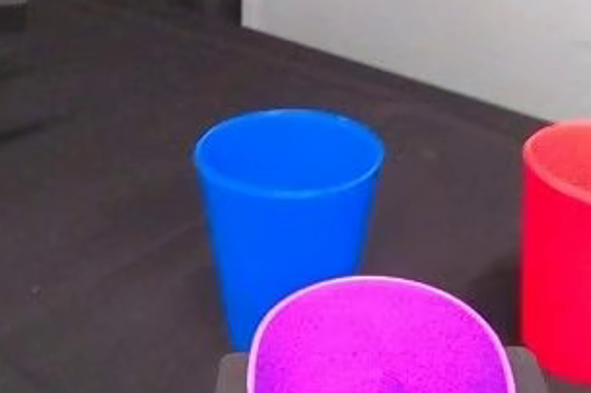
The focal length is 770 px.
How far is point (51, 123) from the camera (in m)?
0.46
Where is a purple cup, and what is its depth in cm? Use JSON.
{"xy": [380, 376], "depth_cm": 18.9}
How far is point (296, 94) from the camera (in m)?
0.51
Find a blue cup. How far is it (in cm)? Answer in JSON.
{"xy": [288, 174], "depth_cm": 29.9}
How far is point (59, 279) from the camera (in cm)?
32.8
